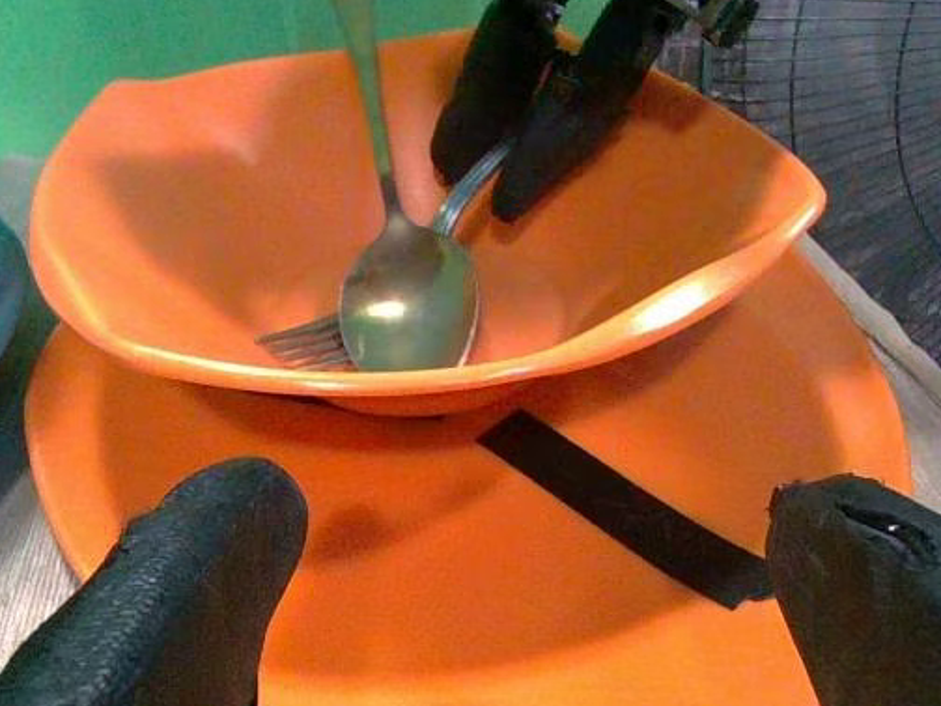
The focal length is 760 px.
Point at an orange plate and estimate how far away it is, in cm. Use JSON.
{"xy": [208, 206], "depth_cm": 21.1}
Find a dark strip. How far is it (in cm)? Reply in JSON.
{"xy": [673, 542], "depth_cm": 16.1}
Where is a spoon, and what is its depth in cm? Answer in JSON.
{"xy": [411, 296], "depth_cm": 19.9}
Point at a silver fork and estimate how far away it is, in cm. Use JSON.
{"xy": [310, 346], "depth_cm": 20.6}
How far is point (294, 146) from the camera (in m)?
0.230
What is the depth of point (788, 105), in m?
0.429
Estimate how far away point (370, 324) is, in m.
0.198
